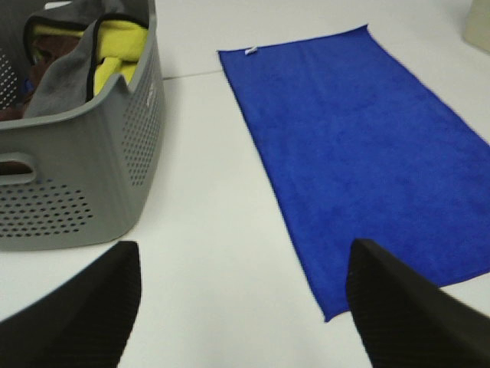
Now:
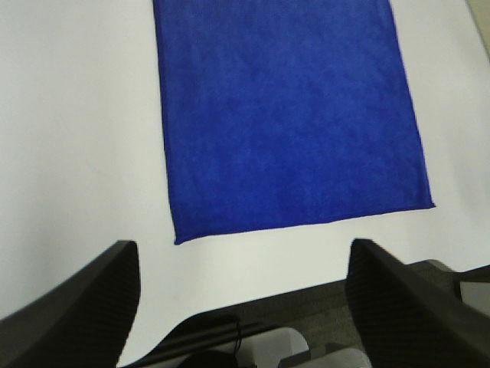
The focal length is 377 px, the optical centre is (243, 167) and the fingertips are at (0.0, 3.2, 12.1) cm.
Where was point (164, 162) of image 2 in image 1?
[299, 264]
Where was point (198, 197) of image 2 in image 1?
[332, 282]
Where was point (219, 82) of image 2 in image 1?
[322, 199]
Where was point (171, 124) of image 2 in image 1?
[296, 236]
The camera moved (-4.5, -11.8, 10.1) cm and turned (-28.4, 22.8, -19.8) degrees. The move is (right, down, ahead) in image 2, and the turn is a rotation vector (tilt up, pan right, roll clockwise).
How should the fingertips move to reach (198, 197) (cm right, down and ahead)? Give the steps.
In image 1: (332, 282)
Lens distortion: small
With the camera's turn undone = (332, 282) rotated by (28.4, -22.8, 19.8) degrees = (169, 88)
Shift in y = 88 - 197 = -109 px
Pixels from centre = 88 - 167 = -79 px
Depth = (focal length * move down - pixels from centre * move ahead) / shift = (377 * (-11.8) - (-79) * 10.1) / (-109) = (-4448.6 - (-797.9)) / (-109) = -3650.7 / (-109) = 33.5 cm
Right of the camera = (x - centre x) * depth / focal length = (198 - 243) * 33.5 / 377 = -4.0 cm
Down from the camera = (y - centre y) * depth / focal length = (197 - 167) * 33.5 / 377 = 2.7 cm
Offset = (right, down, depth) - fingertips = (-4.0, 2.7, 33.5) - (0.0, 3.2, 12.1) = (-4.0, -0.5, 21.4) cm
Between the fingers? no
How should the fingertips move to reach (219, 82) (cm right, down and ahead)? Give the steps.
In image 1: (322, 199)
Lens distortion: small
With the camera's turn undone = (322, 199) rotated by (28.4, -22.8, 19.8) degrees = (188, 4)
Shift in y = 4 - 82 = -78 px
Pixels from centre = 4 - 167 = -163 px
Depth = (focal length * move down - pixels from centre * move ahead) / shift = (377 * (-11.8) - (-163) * 10.1) / (-78) = (-4448.6 - (-1646.3)) / (-78) = -2802.3 / (-78) = 35.9 cm
Right of the camera = (x - centre x) * depth / focal length = (219 - 243) * 35.9 / 377 = -2.3 cm
Down from the camera = (y - centre y) * depth / focal length = (82 - 167) * 35.9 / 377 = -8.1 cm
Offset = (right, down, depth) - fingertips = (-2.3, -8.1, 35.9) - (0.0, 3.2, 12.1) = (-2.3, -11.3, 23.8) cm
Between the fingers? no
